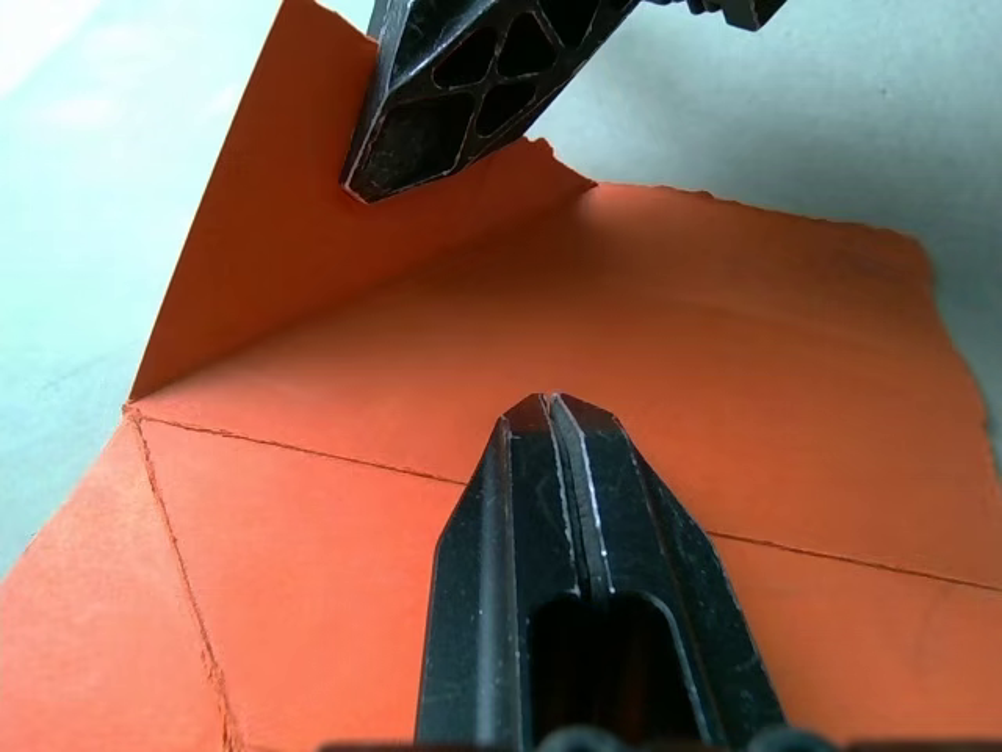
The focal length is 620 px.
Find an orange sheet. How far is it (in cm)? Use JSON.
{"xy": [224, 594], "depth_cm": 8.5}
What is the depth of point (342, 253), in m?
0.110
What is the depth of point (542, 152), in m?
0.122
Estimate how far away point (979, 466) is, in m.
0.100
